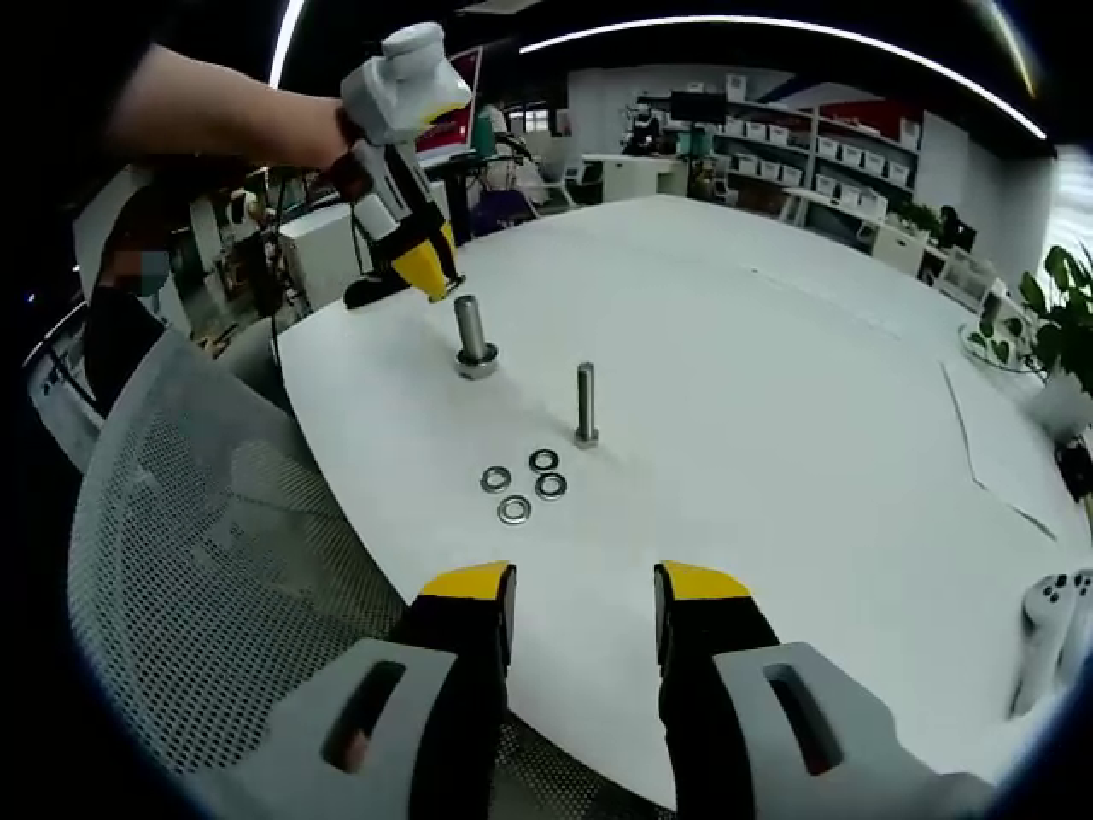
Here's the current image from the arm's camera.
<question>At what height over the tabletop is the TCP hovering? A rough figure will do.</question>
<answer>2 inches</answer>
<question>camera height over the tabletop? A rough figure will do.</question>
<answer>7 inches</answer>
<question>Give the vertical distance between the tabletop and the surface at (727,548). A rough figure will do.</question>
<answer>0 inches</answer>
